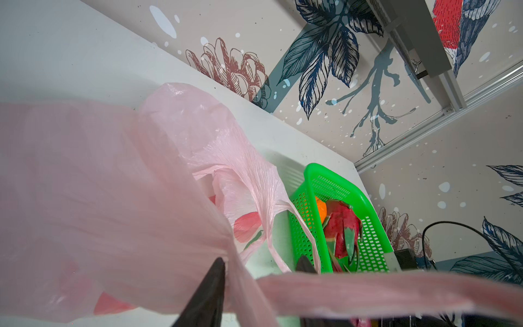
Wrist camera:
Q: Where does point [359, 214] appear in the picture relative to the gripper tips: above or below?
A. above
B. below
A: A
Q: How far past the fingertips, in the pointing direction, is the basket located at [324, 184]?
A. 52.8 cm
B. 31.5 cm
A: B
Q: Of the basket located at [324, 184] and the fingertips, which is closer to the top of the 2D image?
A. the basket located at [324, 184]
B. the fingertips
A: A
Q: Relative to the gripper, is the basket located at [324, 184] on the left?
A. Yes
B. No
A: B
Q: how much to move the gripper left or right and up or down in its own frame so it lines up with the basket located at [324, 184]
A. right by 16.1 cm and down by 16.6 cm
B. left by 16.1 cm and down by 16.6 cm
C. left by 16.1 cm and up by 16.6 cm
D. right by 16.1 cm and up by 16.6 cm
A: A
